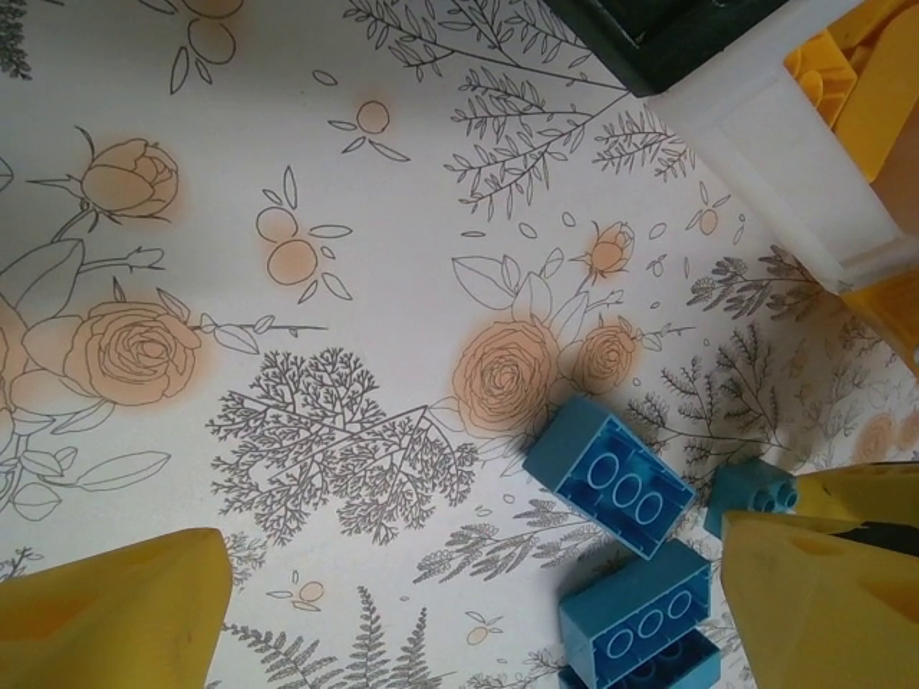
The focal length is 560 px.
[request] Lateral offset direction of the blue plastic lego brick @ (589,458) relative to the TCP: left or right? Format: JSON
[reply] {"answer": "right"}
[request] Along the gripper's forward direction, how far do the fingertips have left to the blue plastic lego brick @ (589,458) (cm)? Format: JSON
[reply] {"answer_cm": 7.9}
